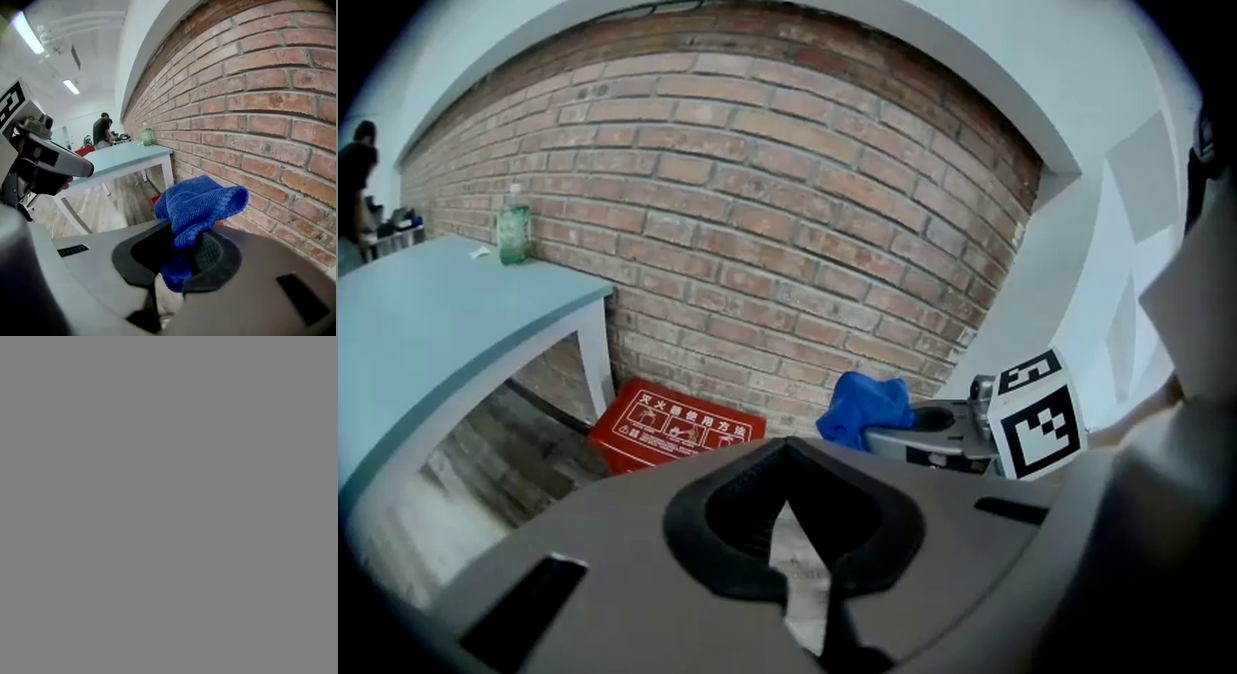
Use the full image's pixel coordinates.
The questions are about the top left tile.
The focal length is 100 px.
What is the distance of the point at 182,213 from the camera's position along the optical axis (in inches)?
3.34

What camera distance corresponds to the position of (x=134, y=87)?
3.132 ft

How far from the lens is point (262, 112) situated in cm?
16.6

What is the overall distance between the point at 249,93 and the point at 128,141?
8.663 feet

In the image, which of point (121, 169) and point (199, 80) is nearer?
point (199, 80)

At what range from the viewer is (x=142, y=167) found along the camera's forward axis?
595 mm

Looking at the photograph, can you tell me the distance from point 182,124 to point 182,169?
272mm

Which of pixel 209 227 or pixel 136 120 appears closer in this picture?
pixel 209 227

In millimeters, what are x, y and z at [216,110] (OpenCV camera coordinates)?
(162, -199, 289)

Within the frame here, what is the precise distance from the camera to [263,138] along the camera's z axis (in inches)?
7.32

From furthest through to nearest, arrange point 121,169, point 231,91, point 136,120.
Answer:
point 136,120
point 121,169
point 231,91

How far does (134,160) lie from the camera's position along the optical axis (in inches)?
21.68

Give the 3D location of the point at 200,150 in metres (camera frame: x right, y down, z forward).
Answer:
(0.143, -0.081, 0.420)

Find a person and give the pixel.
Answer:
(102, 128)

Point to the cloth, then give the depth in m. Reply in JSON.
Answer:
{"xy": [196, 206], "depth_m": 0.079}

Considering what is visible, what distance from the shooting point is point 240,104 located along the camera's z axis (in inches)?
8.20

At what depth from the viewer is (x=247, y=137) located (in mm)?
226

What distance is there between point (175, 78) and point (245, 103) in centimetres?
39.5

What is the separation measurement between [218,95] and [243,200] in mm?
343
